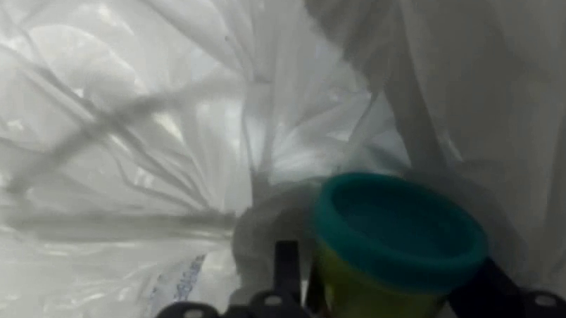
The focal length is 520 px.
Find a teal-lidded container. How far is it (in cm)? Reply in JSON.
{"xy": [397, 241], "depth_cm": 15.0}
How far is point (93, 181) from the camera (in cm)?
16.4
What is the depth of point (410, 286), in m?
0.136
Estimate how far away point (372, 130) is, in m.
0.160
